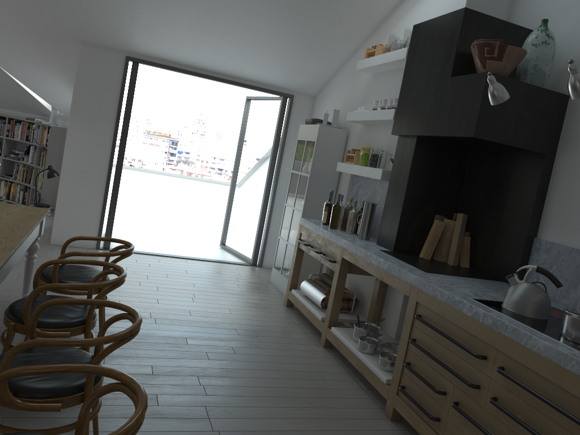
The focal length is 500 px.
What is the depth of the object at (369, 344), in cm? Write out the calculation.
Edges: (358, 344), (378, 344)
Real size ≈ 15.5 cm
Size in the image = 378 − 358 = 20 px
Distance = focal length × real size / size in the image = 500 × 15.5 / 20 = 387.5 cm
